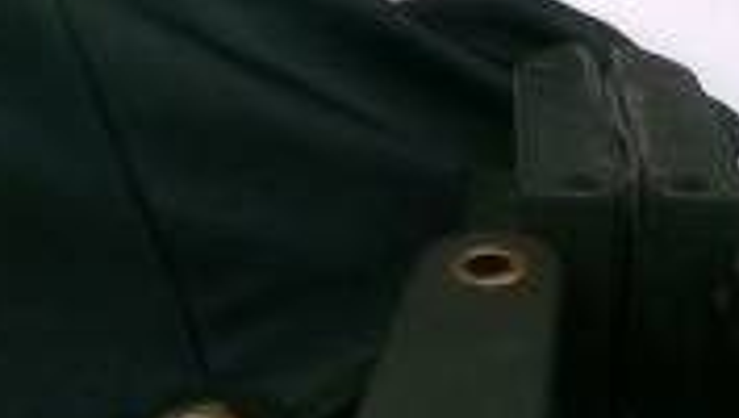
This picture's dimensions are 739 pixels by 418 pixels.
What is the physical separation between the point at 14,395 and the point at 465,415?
13.9cm

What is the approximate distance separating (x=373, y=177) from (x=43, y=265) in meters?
0.065

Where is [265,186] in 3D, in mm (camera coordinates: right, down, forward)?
(-21, -5, 195)

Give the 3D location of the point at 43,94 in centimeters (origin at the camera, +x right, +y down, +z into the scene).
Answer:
(-6.9, -2.5, 20.7)

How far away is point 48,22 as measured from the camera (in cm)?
21.2

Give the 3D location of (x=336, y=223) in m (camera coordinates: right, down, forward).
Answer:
(-0.006, 0.003, 0.191)

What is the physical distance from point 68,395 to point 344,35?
9.1 cm

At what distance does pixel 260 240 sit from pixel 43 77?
6.2 cm

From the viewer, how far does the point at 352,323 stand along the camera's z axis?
0.600 feet

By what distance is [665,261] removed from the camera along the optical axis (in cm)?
7.9

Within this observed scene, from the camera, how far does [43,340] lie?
184 millimetres

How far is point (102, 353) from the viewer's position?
0.600ft

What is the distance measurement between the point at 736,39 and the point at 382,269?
4.90 inches

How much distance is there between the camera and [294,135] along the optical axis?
0.198 meters

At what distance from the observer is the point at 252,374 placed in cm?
18.0

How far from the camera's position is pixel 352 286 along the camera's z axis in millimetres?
186

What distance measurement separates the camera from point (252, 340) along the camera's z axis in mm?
183
